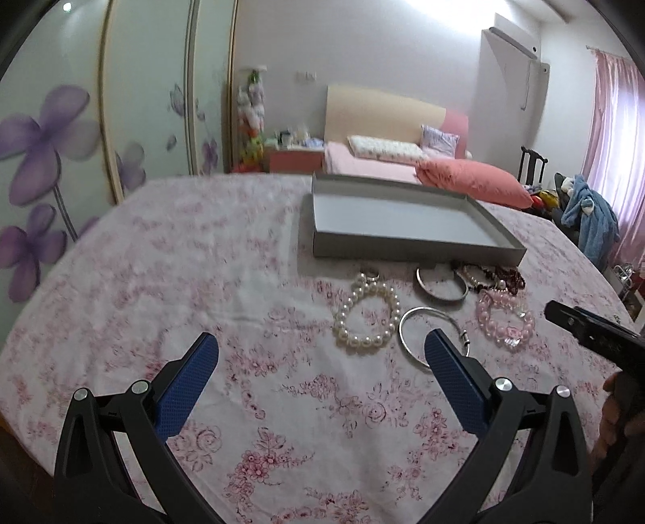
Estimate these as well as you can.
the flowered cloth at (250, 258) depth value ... 0.272 m
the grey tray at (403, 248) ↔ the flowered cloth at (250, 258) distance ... 0.175 m
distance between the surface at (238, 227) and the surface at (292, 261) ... 0.106 m
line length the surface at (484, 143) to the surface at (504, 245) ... 2.727 m
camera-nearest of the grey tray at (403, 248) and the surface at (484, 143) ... the grey tray at (403, 248)
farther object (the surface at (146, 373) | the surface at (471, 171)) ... the surface at (471, 171)
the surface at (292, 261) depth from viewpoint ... 0.274 m
